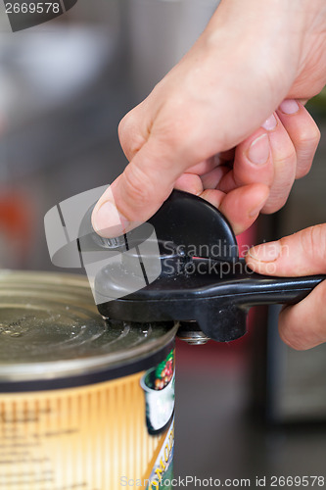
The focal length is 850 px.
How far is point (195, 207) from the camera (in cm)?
39.8
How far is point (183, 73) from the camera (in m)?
0.39
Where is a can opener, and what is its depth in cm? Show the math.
Pixel: (192, 274)
Opposite edges: (82, 247), (307, 294)
Size in the image = √((307 - 82)² + (294 - 247)²) = 230 px
Real size ≈ 10.8 cm
Depth = focal length · real size / size in the image = 850 · 10.8 / 230 = 39.9 cm
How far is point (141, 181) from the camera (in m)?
0.39
